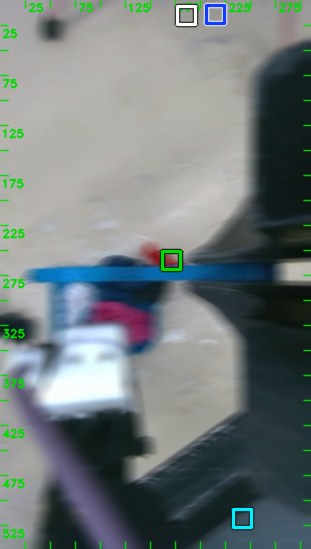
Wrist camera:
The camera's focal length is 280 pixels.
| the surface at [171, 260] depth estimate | 0.371 m |
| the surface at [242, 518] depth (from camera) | 0.377 m |
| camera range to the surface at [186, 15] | 0.368 m |
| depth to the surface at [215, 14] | 0.372 m |
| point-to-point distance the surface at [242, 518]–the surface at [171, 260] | 0.363 m |
